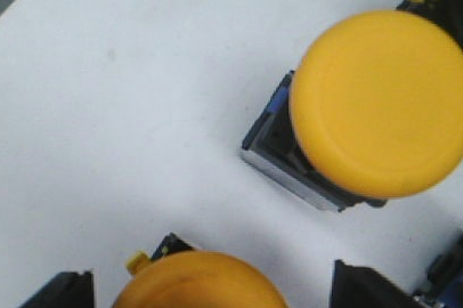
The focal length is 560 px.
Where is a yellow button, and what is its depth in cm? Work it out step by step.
Pixel: (384, 99)
Endpoints: (318, 170), (450, 38)
Size in the image = √((450 − 318)² + (170 − 38)²) = 187 px
Physical size ≈ 3.8 cm
Distance from the camera = focal length × physical size ÷ size in the image = 560 × 3.8 ÷ 187 = 11.4 cm
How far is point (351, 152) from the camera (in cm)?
11.0
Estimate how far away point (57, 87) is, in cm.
18.3
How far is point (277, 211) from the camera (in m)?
0.184
